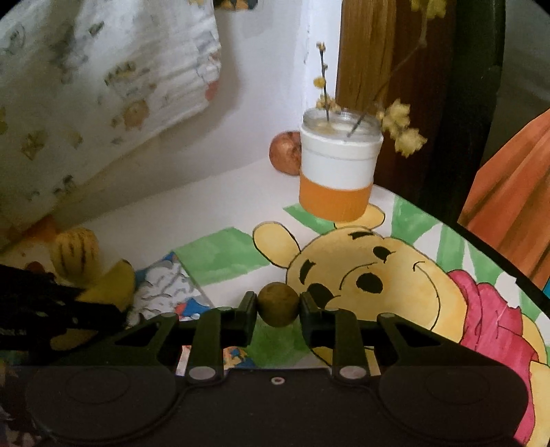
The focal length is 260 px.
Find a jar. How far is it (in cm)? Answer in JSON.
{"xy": [339, 163], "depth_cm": 22.5}
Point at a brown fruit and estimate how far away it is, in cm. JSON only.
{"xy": [285, 149], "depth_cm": 32.2}
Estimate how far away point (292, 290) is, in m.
0.137
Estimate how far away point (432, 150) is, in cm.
41.6
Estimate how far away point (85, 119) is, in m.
0.189
